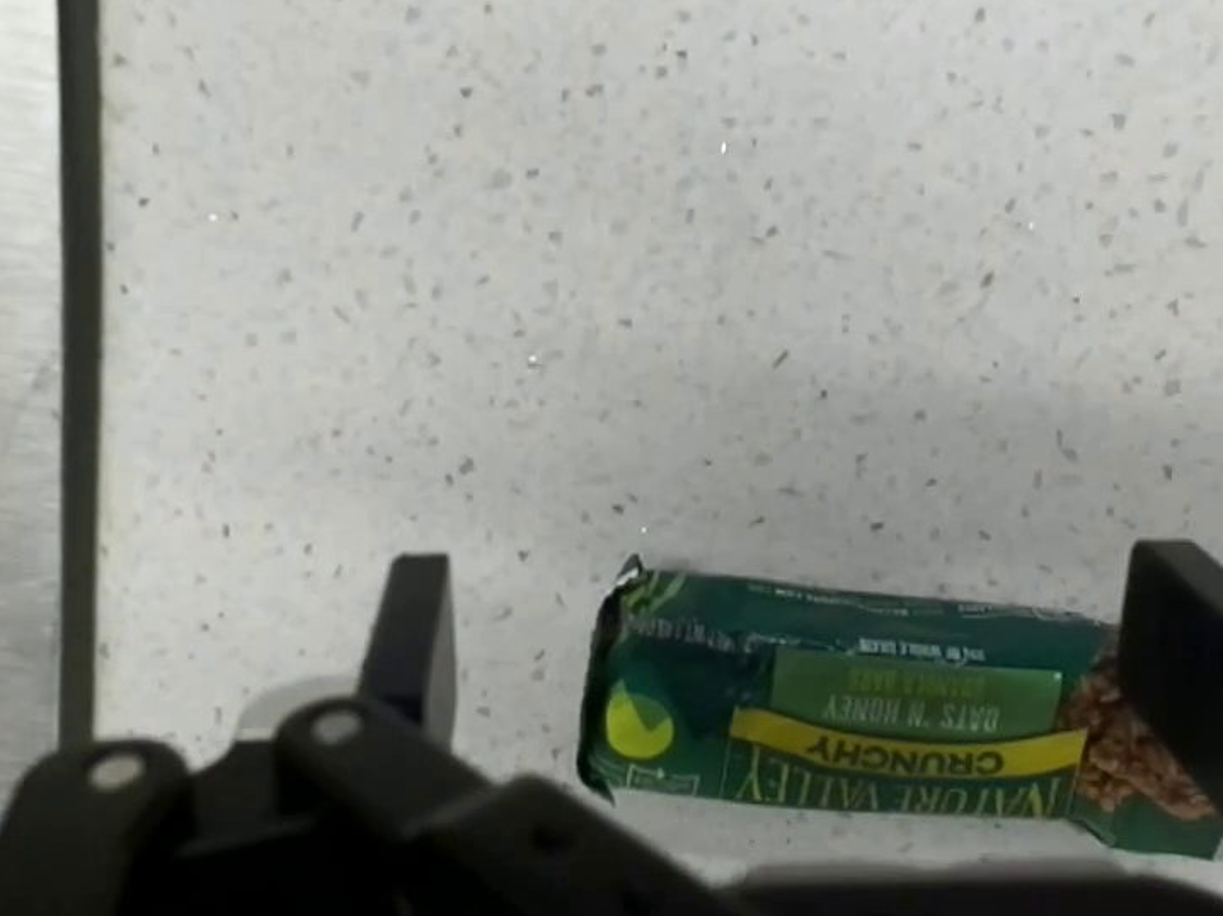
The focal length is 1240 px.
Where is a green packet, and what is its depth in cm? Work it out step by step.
Pixel: (787, 695)
Endpoints: (899, 812), (921, 599)
Span in the image = sqrt((921 - 899)**2 + (812 - 599)**2) = 214 px
Actual span ~ 4.1 cm
Distance from the camera = focal length * actual span / span in the image = 1240 * 4.1 / 214 = 23.8 cm
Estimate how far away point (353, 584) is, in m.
0.26
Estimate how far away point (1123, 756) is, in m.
0.23
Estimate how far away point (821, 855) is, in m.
0.27
